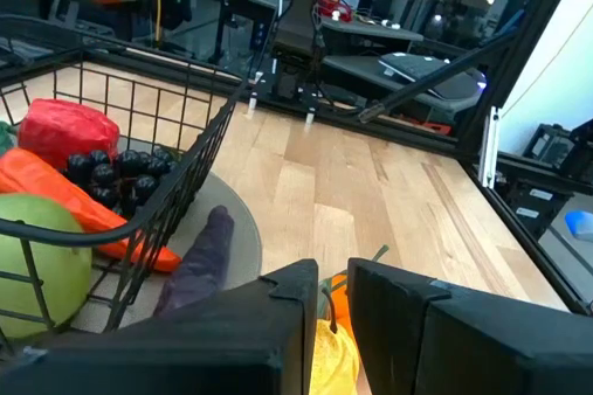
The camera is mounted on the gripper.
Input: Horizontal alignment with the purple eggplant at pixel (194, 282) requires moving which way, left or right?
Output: That's left.
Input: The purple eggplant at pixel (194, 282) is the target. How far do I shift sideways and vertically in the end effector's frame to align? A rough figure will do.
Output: Move the gripper 3 in to the left and 3 in down.
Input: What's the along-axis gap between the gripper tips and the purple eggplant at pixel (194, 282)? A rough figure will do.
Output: 5 in from the fingertips.
